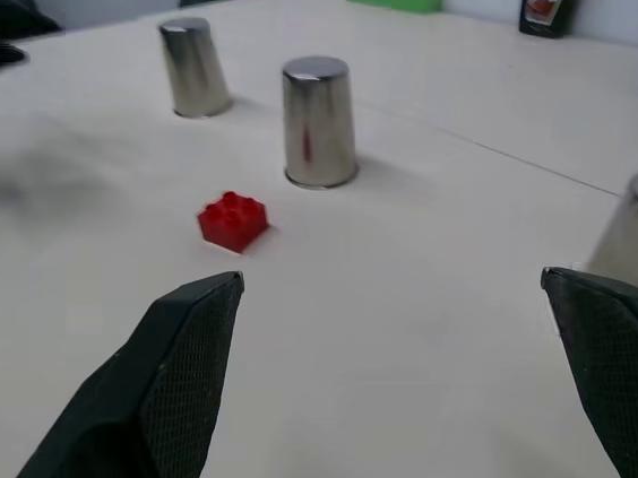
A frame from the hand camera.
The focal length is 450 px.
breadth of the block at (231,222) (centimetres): 3.6
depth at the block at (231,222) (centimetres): 25.8
